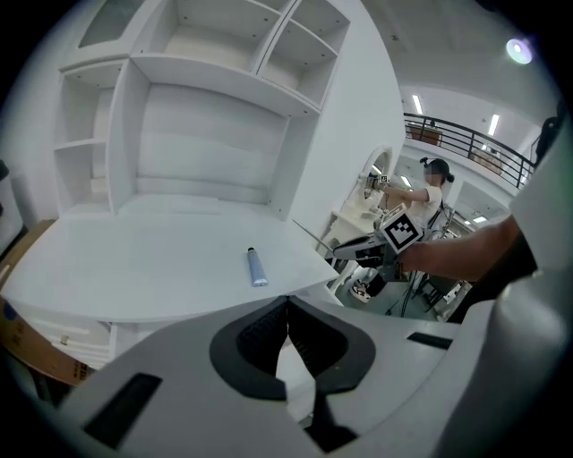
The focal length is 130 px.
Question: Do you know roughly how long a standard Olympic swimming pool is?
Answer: 50 metres.

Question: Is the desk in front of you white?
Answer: Yes, it's white.

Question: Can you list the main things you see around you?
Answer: A desk with shelves, a small tube, people, a gripper with a square marker, and a balcony railing.

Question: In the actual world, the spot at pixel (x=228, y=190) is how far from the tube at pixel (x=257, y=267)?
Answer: 20.1 inches.

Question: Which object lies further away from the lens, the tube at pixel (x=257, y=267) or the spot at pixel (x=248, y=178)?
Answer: The spot at pixel (x=248, y=178).

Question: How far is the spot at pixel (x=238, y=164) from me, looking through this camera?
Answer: 24.8 inches.

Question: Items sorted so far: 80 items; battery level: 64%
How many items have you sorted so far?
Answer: I've sorted 80 items so far.

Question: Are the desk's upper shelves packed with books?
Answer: No, the upper shelves look empty.

